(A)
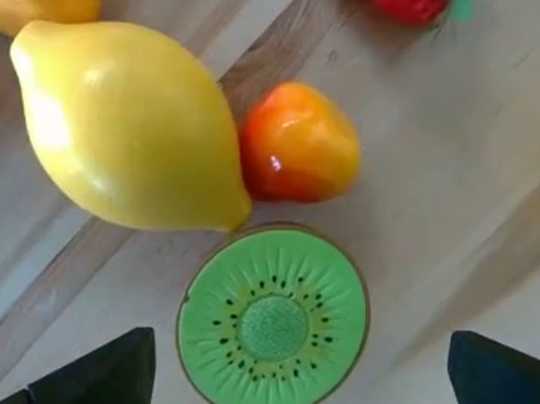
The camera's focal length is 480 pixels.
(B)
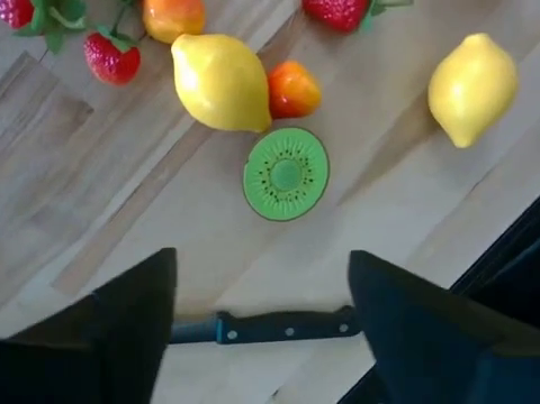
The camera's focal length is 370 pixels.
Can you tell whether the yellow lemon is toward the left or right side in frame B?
Right.
